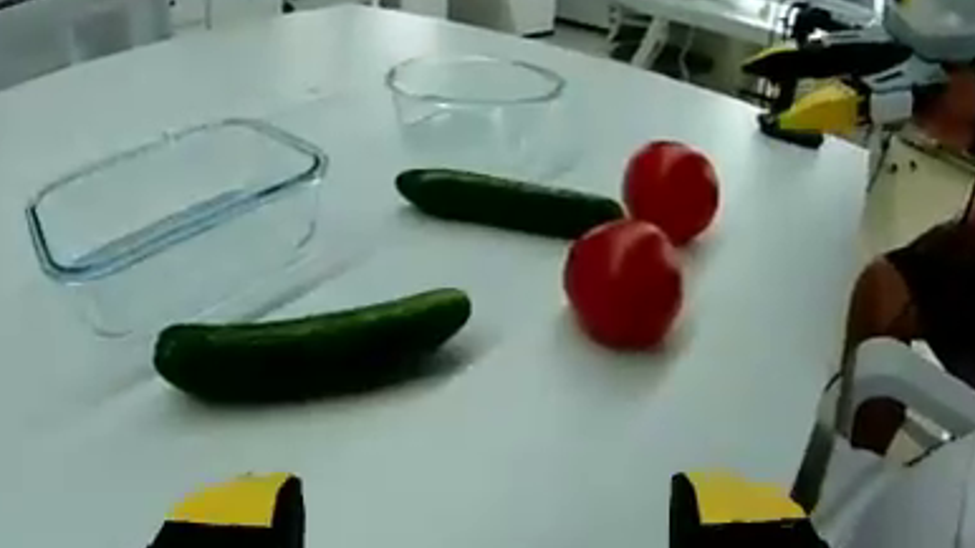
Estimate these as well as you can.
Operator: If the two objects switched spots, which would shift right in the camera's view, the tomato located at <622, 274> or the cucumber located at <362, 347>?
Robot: the cucumber
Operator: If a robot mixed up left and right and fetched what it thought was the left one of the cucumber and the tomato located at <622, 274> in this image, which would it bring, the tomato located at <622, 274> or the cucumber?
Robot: the tomato
